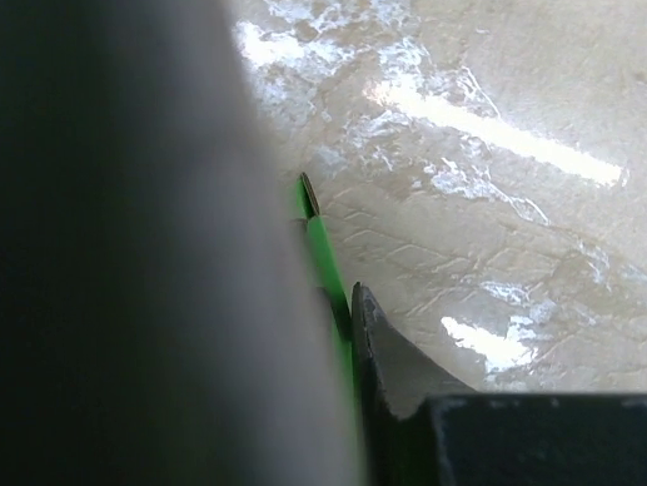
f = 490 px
Of point x=357, y=130 and point x=417, y=429, which lies nearer to the camera?
(A) point x=357, y=130
(B) point x=417, y=429
=> B
depth of point x=493, y=122
(A) 16.9 cm
(B) 23.8 cm
=> A
what depth is point x=581, y=9 at
(A) 16.1 cm
(B) 32.8 cm
=> A
In three-dimensional space, how far apart are point x=581, y=9 and point x=327, y=132?
(A) 6.8 cm
(B) 9.6 cm
(C) 4.8 cm
(D) 13.7 cm
=> B
Camera distance of point x=458, y=113?
(A) 9.2 cm
(B) 17.0 cm
(C) 58.4 cm
(D) 31.5 cm
=> B
What is the depth value of point x=341, y=65?
(A) 11.2 cm
(B) 17.2 cm
=> B
Estimate the distance from the camera to point x=327, y=132.
(A) 47.1 cm
(B) 10.7 cm
(C) 17.6 cm
(D) 28.8 cm
=> C
